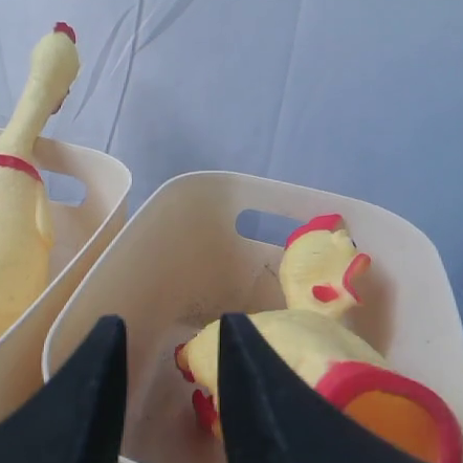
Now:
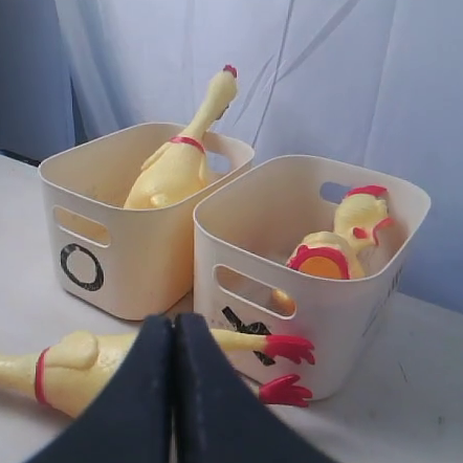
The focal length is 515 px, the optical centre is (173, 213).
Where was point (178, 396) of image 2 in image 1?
on the gripper
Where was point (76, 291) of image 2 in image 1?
out of view
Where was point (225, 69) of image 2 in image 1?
[58, 30]
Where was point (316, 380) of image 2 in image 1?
out of view
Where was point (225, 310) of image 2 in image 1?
out of view
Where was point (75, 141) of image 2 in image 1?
out of view
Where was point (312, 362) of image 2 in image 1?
out of view
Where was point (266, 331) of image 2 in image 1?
out of view
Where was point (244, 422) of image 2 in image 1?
on the gripper
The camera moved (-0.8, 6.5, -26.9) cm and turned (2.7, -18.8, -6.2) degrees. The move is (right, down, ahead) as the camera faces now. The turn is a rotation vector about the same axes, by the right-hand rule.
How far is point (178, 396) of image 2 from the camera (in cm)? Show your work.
Match in image 1: it moves with the camera, so can't triangulate
Estimated depth ≈ 9.4 cm
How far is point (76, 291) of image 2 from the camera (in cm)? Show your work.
Match in image 1: out of view, so can't triangulate
Estimated depth ≈ 57.3 cm
